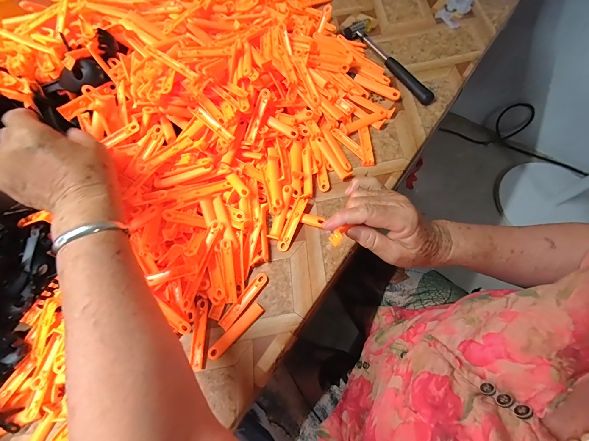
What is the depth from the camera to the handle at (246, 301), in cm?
32.5
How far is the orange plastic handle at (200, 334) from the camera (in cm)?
31.4
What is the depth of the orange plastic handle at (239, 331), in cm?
31.3
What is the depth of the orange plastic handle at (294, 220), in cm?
35.5
